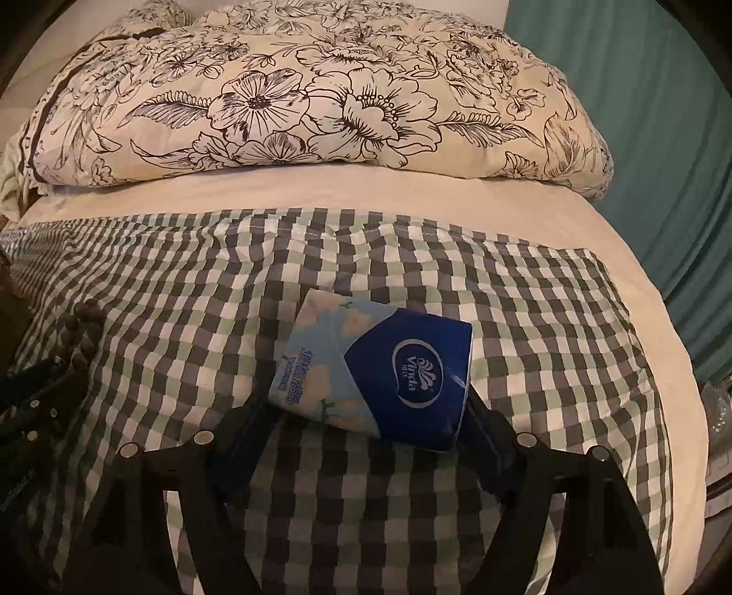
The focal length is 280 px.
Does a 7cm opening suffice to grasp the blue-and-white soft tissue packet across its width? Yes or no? Yes.
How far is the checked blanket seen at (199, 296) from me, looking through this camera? 14.4cm.
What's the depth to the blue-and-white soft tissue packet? 10.0cm.
